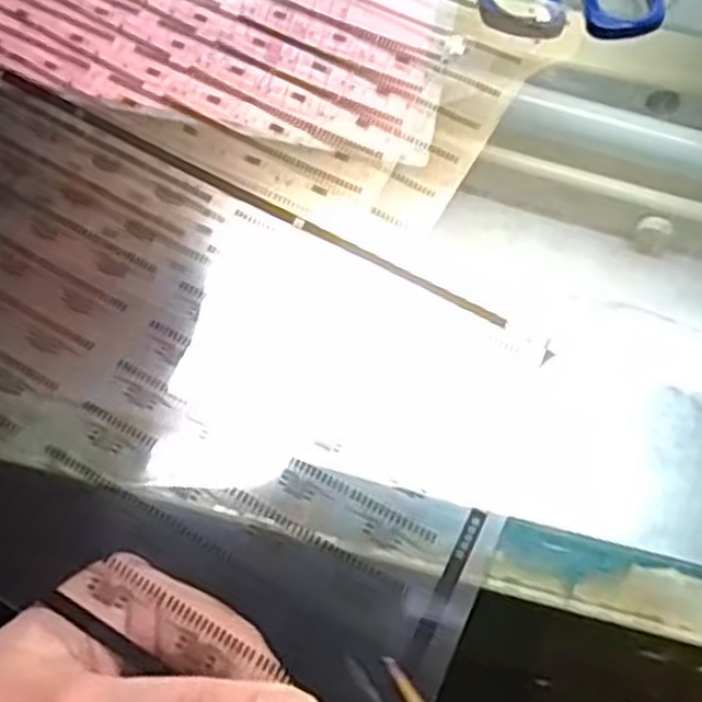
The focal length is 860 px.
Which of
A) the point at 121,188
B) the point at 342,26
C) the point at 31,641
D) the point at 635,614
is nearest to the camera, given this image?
the point at 31,641

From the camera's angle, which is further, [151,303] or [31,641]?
[151,303]

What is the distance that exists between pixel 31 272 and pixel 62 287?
0.01 metres

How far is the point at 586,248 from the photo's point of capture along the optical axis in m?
0.52

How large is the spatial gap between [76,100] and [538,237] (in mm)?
290

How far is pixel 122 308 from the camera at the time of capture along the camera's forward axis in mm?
292

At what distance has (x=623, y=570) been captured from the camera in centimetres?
27.7

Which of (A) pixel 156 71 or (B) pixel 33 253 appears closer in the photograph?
(B) pixel 33 253

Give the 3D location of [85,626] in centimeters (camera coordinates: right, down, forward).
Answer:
(-7.1, 7.2, 24.1)

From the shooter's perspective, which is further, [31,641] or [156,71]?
[156,71]

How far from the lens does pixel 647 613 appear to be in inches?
10.77

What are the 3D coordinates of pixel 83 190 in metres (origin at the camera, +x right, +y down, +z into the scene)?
(-0.100, -0.060, 0.312)

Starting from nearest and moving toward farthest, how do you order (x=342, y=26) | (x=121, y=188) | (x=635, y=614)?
(x=635, y=614) < (x=121, y=188) < (x=342, y=26)

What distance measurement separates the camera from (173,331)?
28.8cm

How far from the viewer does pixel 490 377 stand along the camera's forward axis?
1.024 feet

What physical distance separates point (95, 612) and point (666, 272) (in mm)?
393

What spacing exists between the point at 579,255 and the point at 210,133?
10.69 inches

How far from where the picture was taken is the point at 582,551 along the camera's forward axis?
27.9 centimetres

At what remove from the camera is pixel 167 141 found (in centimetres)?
32.2

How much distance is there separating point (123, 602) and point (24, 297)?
10.9 centimetres

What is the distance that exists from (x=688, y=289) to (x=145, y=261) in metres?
0.35

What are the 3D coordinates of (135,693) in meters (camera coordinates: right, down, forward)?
(-0.052, 0.080, 0.217)

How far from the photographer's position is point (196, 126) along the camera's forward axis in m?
0.33
